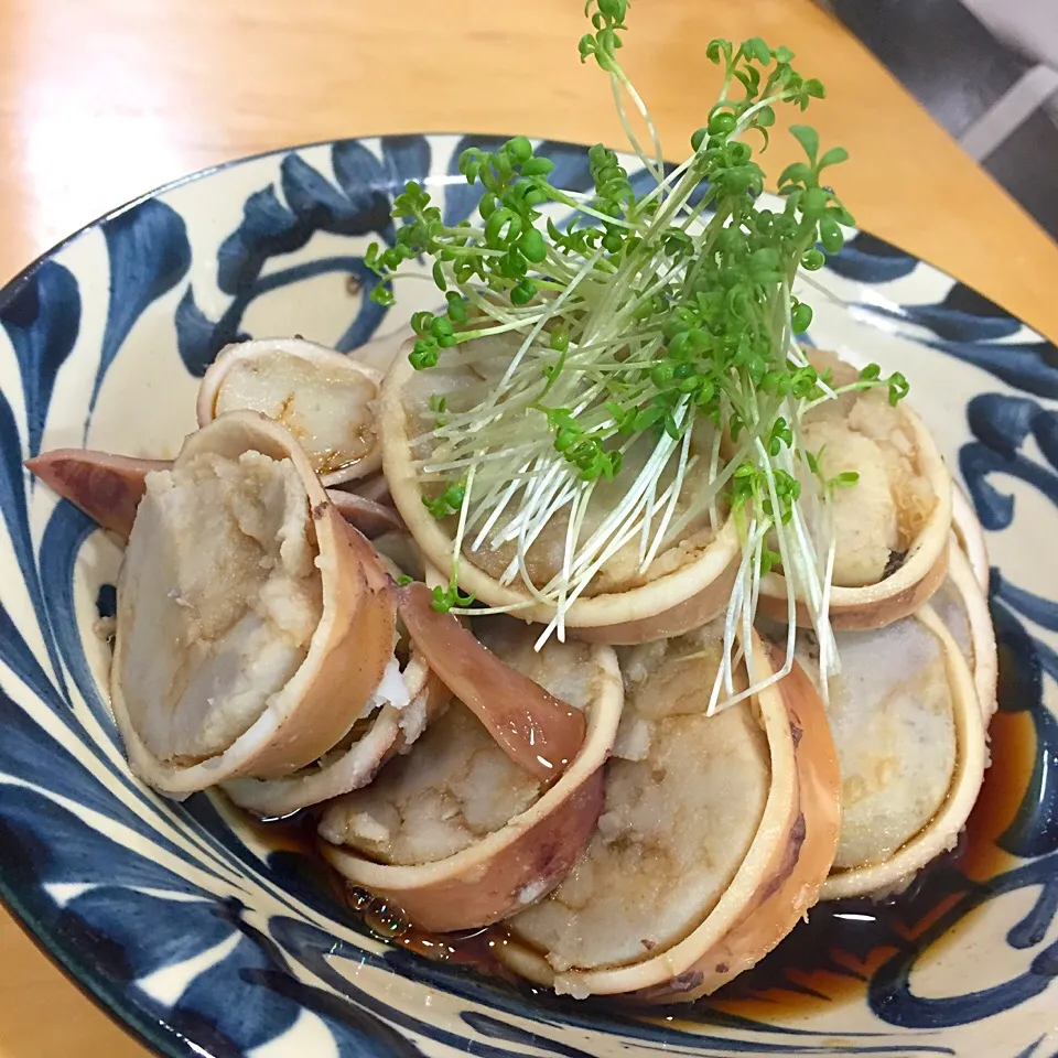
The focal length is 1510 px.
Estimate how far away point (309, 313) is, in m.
0.28
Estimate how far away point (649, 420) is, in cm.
21.5
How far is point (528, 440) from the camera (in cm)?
22.2
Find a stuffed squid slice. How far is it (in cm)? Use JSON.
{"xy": [243, 614], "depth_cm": 20.7}
